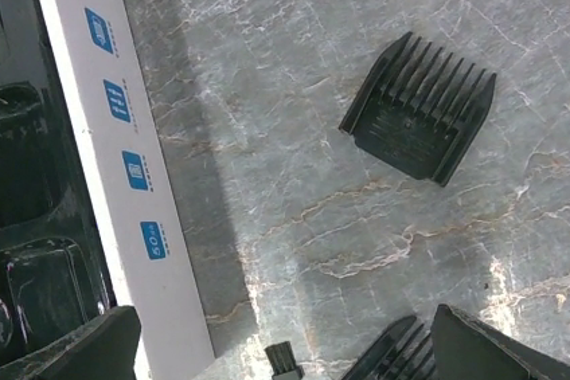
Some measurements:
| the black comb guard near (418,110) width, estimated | 0.049m. |
